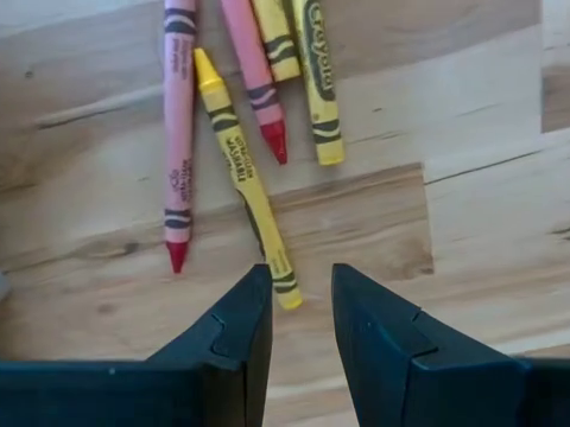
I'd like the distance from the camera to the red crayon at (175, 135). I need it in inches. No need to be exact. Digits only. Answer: 5
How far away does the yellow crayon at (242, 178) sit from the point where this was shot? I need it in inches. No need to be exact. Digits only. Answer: 5
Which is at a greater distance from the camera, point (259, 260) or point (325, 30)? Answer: point (259, 260)
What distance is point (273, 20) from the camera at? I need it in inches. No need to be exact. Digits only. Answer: 4
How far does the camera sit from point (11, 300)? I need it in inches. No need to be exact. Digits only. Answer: 6
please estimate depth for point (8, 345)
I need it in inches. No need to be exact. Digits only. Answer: 6
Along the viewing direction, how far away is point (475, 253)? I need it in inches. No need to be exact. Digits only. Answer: 6
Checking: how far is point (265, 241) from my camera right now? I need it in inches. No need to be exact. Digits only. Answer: 5
